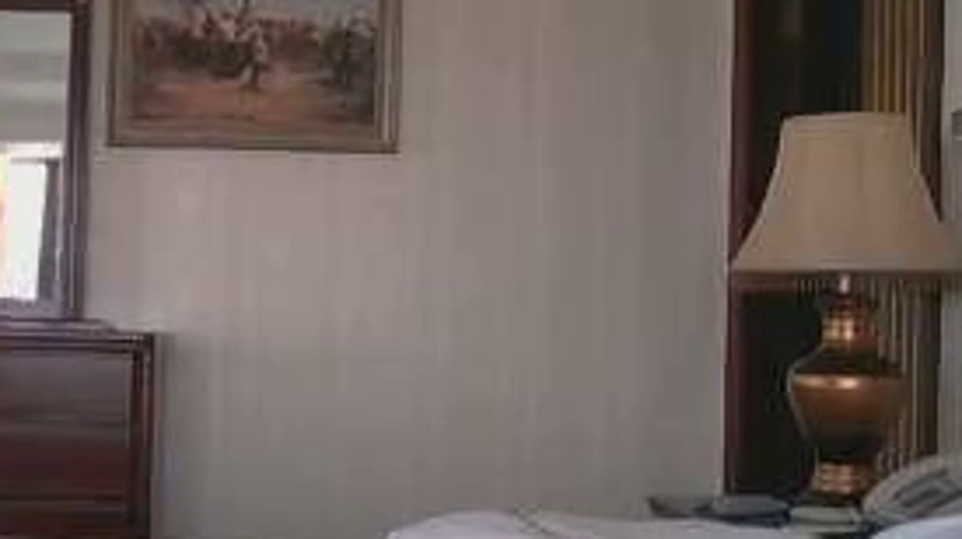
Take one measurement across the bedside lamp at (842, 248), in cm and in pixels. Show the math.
Real size ≈ 56.3 cm
Opposite edges: (799, 117), (895, 409)
Size in the image = √((895 − 799)² + (409 − 117)²) = 307 px
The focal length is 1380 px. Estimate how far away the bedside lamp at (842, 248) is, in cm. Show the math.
Depth = focal length × real size / size in the image = 1380 × 56.3 / 307 = 253.1 cm
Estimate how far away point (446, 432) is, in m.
3.76
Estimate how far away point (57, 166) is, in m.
3.68
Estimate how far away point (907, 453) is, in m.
2.68
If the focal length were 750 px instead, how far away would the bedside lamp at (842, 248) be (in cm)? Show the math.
Depth = focal length × real size / size in the image = 750 × 56.3 / 307 = 137.5 cm
